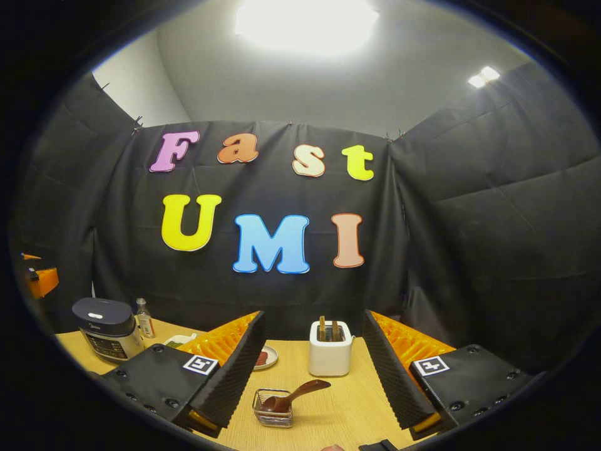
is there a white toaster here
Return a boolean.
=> true
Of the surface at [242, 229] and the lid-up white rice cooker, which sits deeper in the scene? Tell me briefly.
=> I don't see any lid-up white rice cooker in this image.
